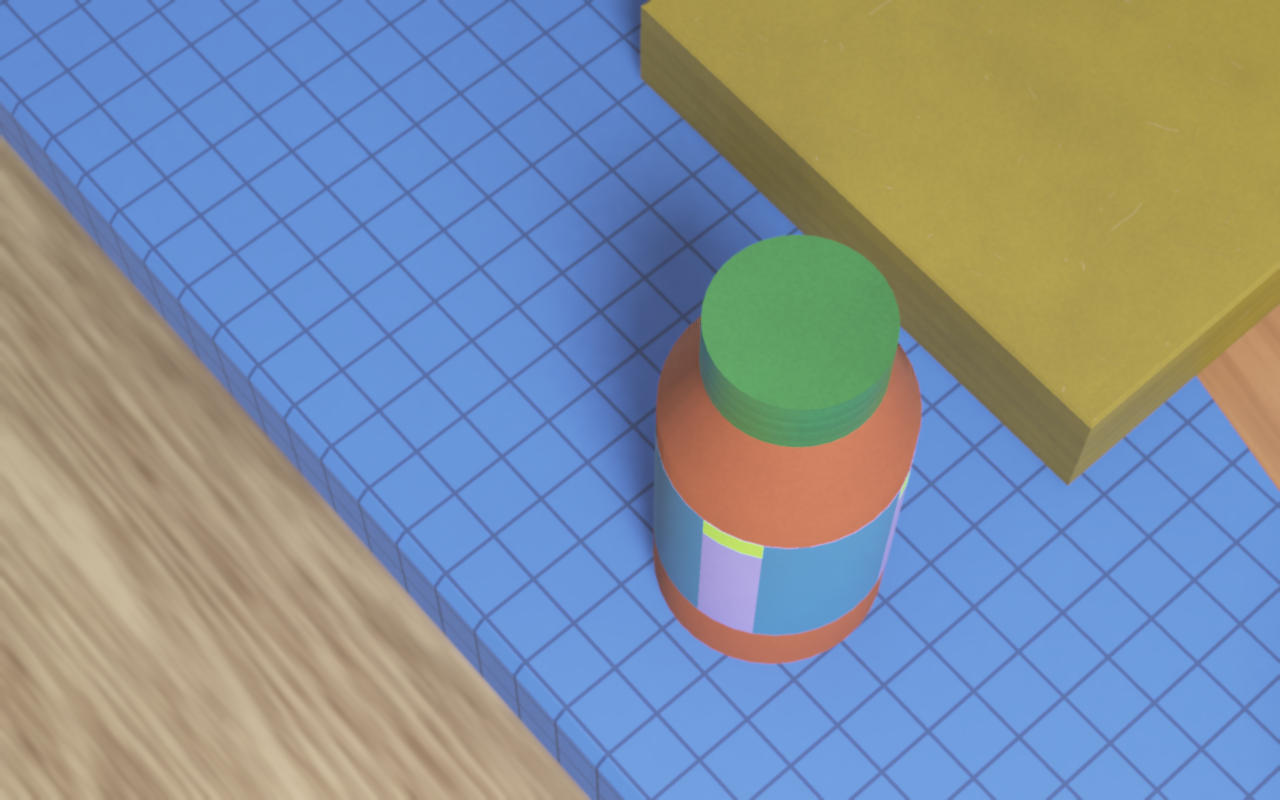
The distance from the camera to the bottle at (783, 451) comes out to 35.6 cm.
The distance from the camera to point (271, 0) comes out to 48.7 cm.
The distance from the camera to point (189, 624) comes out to 127.6 cm.
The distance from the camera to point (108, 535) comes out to 130.0 cm.
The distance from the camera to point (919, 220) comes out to 43.3 cm.
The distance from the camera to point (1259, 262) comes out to 42.9 cm.
